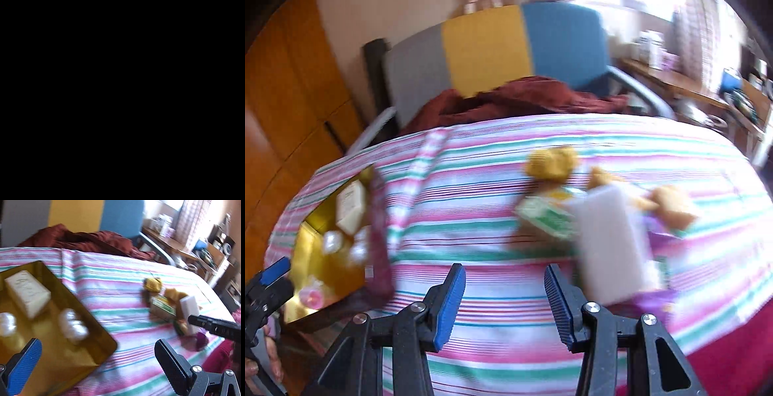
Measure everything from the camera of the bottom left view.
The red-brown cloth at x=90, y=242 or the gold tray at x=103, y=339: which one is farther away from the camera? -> red-brown cloth
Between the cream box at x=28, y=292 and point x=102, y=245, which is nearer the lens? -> cream box at x=28, y=292
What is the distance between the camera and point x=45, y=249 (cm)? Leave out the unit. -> 42.3
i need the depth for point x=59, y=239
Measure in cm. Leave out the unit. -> 54.6
